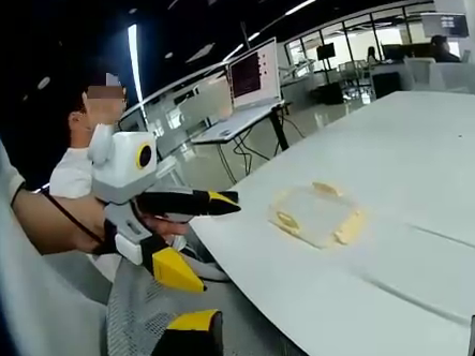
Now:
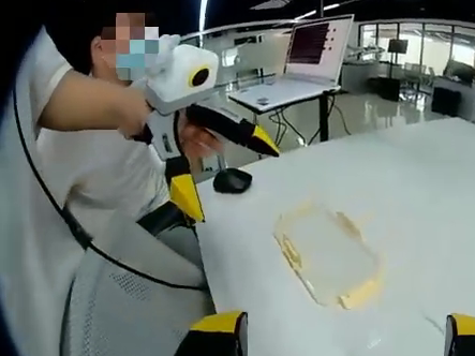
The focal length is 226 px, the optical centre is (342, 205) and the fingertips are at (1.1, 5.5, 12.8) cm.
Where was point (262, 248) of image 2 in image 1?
[262, 233]
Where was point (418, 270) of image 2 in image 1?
[392, 199]
